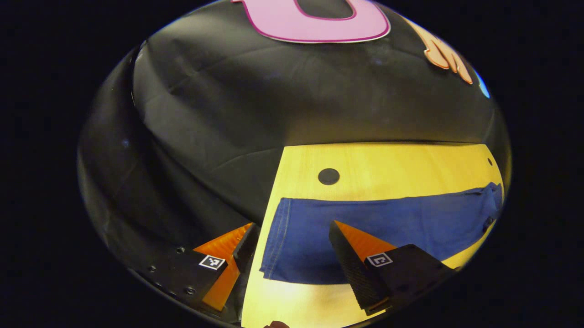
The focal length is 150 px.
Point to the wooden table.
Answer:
(401, 166)

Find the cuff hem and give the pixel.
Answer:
(278,228)

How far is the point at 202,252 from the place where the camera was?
0.074 metres

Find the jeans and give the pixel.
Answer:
(378, 230)

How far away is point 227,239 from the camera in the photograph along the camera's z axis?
0.336 feet
